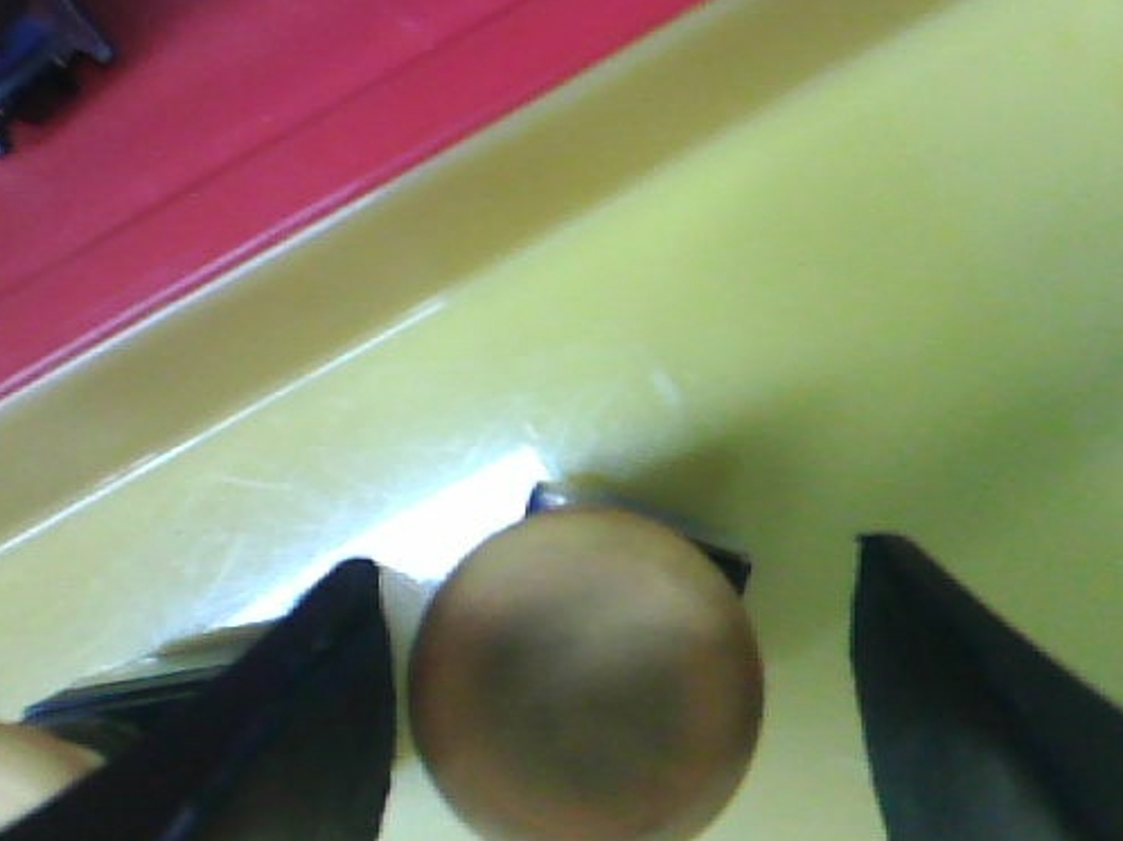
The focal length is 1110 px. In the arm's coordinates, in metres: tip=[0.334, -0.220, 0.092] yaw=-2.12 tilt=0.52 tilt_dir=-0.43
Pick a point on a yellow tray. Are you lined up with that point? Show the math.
Yellow tray: pixel (941, 242)
Spot straight below the gripper: (639, 634)
Error right in the picture: about 0.050 m
Error up in the picture: about 0.059 m
Picture right, in the arm's axes = (cos(yaw), sin(yaw)) = (cos(-2.12), sin(-2.12)) = (-0.522, -0.853)
Picture up, in the arm's axes = (-sin(yaw), cos(yaw)) = (0.853, -0.522)
Move = error right * picture right + error up * picture up = 0.050 * (-0.522, -0.853) + 0.059 * (0.853, -0.522) = (0.024, -0.073) m
New position = tip + move = (0.334, -0.220) + (0.024, -0.073) = (0.358, -0.293) m
Distance to move = sqrt(0.024^2 + (-0.073)^2) = 0.077 m
Lined up (within 0.02 m)? 0.077 >= 0.02, so no
